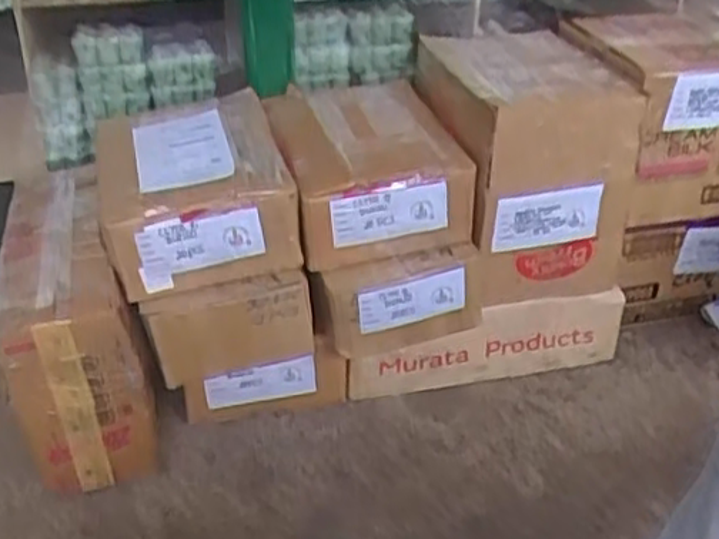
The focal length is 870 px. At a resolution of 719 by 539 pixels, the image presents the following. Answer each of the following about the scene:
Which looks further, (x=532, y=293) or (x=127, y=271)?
(x=532, y=293)

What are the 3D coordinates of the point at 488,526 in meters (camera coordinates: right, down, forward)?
(0.182, 0.363, 1.237)

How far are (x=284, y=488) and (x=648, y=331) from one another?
797 millimetres

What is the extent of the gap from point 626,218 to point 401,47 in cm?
56.1

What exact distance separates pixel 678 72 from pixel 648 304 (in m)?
0.429

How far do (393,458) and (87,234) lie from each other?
556 millimetres

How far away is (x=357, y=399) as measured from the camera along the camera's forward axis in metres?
1.417

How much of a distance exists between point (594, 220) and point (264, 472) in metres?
0.674

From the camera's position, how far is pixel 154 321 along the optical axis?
1.171 meters

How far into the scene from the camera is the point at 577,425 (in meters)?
1.436

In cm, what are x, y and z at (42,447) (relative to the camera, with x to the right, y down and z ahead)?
(-43.4, 24.3, 118.1)

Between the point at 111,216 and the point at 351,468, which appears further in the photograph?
the point at 351,468

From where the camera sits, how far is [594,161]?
1411 mm

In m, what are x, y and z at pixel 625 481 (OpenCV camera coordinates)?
(0.397, 0.316, 1.315)

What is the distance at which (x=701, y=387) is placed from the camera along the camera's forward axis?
1.549 metres

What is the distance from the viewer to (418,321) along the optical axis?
132.7cm

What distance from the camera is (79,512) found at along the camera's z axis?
1203 mm

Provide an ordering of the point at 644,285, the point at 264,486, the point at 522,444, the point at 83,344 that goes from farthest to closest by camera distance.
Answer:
the point at 644,285
the point at 522,444
the point at 264,486
the point at 83,344

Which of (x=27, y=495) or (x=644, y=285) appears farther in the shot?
(x=644, y=285)

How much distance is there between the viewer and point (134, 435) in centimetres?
119.4

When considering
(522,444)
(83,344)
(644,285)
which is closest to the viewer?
(83,344)

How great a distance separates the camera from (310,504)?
4.077 ft

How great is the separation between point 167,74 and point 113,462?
0.598 meters
